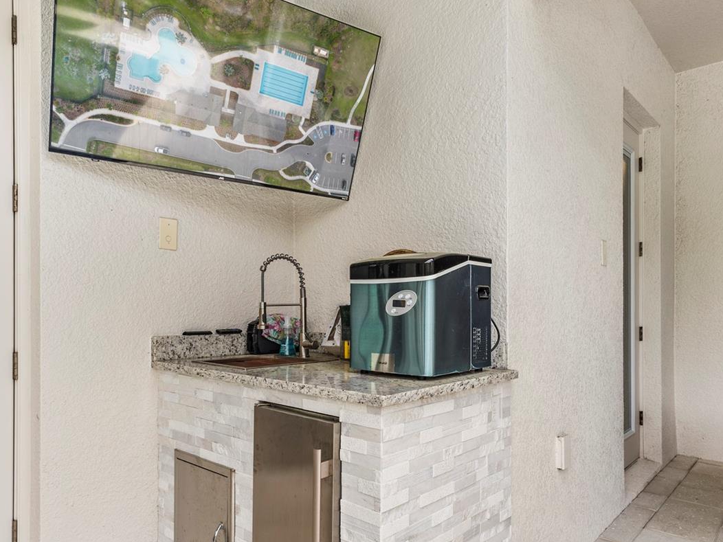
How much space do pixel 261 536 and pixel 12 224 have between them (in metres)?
1.32

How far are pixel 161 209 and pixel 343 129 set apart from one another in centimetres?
79

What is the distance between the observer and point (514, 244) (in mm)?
1931

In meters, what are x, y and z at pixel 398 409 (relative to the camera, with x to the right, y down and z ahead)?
(0.09, 0.36, 1.40)

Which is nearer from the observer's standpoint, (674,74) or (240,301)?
(240,301)

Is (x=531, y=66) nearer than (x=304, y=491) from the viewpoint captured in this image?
No

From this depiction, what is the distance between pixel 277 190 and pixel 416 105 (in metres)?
0.71

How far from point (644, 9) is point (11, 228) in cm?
333

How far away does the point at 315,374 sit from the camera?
1.72m

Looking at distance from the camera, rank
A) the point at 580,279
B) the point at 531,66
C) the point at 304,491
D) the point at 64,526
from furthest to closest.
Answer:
the point at 580,279
the point at 531,66
the point at 64,526
the point at 304,491

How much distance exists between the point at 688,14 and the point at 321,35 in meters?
2.37

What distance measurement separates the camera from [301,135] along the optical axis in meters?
2.13

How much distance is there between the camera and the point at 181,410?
1956 millimetres

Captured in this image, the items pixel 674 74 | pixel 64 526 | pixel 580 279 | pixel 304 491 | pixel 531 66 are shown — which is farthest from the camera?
pixel 674 74

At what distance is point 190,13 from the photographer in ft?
5.82

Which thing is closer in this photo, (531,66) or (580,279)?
(531,66)

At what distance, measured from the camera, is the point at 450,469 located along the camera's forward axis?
1585 mm

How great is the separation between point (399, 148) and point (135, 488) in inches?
65.7

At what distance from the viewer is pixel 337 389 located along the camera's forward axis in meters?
1.44

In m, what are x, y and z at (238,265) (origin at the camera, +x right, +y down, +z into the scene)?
(-0.55, -0.02, 2.36)

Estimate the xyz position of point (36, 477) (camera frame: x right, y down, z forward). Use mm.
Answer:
(-1095, 696, 1728)

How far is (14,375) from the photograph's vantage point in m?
1.76

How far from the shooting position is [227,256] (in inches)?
91.3
